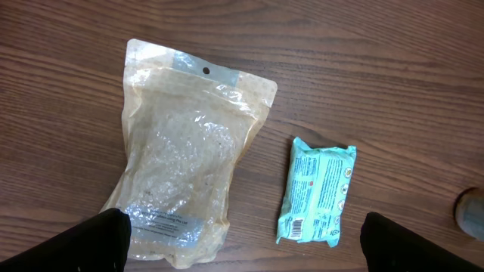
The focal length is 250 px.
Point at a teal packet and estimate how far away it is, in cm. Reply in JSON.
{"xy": [321, 165], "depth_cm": 27.5}
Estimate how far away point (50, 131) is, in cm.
26.2
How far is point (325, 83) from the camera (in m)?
0.297
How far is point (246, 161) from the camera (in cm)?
29.3
